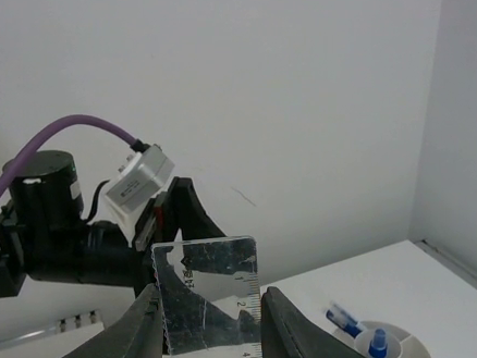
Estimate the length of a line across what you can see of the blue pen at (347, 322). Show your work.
Actual size ≈ 5.5 cm
Endpoints: (329, 309), (359, 332)
Size in the image = √((359 − 329)² + (332 − 309)²) = 38 px
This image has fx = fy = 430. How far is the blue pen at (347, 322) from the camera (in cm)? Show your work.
Depth = focal length × actual size / size in the image = 430 × 5.5 / 38 = 62.2 cm
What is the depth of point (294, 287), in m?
0.880
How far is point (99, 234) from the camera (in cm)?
37.7
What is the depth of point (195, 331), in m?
0.143
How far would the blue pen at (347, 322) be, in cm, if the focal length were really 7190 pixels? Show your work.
Depth = focal length × actual size / size in the image = 7190 × 5.5 / 38 = 1040.7 cm
